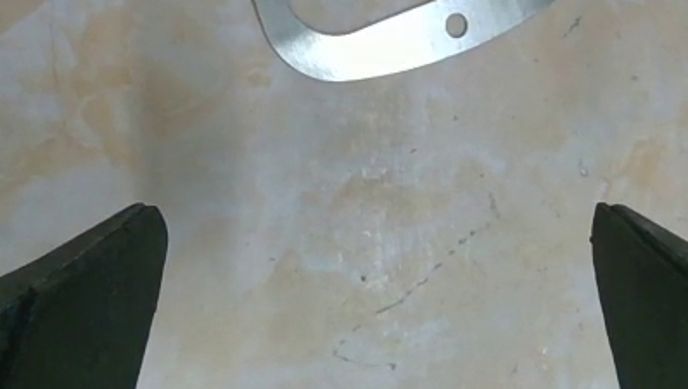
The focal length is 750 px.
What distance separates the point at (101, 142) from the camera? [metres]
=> 0.211 m
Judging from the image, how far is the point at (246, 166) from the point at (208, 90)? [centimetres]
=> 2.5 cm
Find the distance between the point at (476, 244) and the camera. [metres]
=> 0.259 m
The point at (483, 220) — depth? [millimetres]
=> 258 mm
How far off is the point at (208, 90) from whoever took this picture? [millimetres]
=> 219 mm
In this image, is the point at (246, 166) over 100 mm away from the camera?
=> Yes
